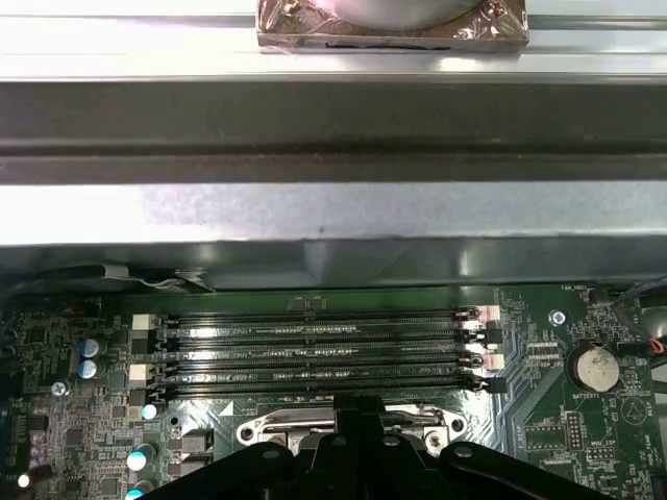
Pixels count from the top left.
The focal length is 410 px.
**Please tell me the depth of point [76, 333] as seen from the camera. I need it in inches. Return JSON.**
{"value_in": 7.4}

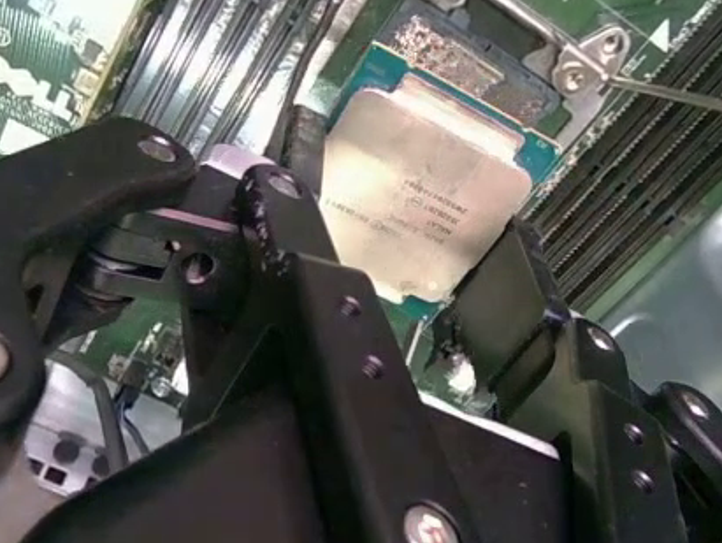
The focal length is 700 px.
**Please tell me the depth of the cpu @ [424, 194] as seen from the camera. I need it in inches. Return JSON.**
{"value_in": 5.6}

